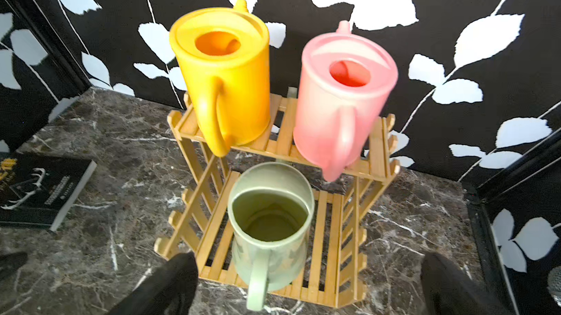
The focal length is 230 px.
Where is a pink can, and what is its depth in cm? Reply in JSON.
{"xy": [348, 77], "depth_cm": 23.7}
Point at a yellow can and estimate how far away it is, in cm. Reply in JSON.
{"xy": [220, 38], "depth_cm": 23.8}
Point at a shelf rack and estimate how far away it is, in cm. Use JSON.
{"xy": [328, 284], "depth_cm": 44.2}
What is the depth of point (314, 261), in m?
0.463
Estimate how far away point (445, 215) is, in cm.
58.5
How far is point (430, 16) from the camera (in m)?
0.388
